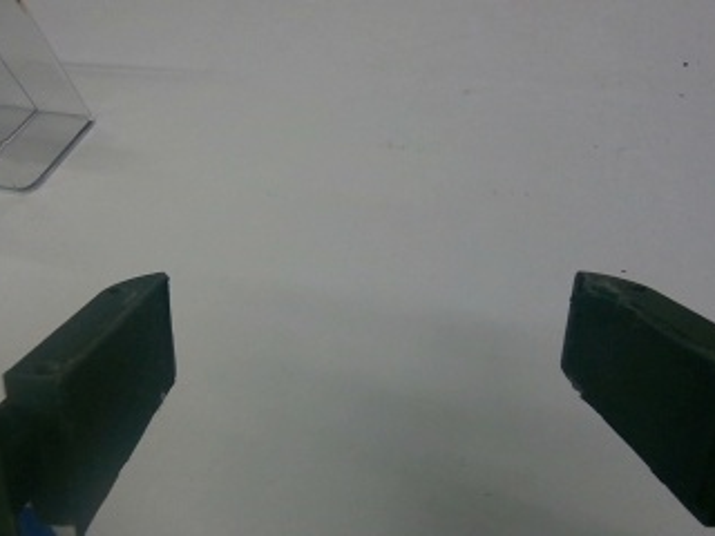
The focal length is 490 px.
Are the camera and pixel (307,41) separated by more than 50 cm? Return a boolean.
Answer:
false
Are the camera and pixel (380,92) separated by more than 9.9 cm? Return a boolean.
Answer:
true
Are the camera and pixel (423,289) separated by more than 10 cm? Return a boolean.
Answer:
true
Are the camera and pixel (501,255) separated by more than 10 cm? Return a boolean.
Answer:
true
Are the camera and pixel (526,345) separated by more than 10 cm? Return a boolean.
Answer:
true
